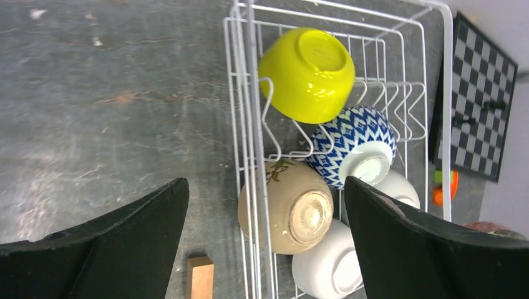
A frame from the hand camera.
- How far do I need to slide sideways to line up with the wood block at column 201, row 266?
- Left 2.9 in.
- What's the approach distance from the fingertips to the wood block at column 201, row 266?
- 0.4 in.
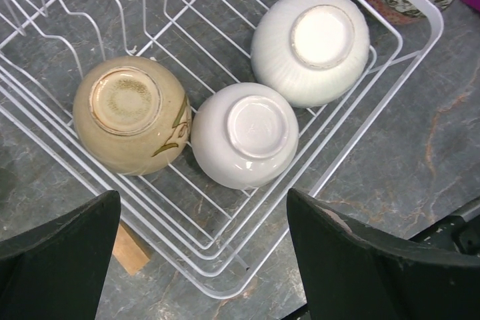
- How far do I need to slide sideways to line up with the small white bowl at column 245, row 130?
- Right 1.5 in.
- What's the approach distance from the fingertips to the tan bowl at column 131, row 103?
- 4.3 in.
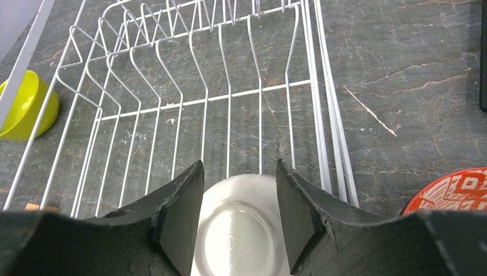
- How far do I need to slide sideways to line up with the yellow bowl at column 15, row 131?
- Left 12.3 in.
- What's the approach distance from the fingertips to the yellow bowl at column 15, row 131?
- 5.6 in.
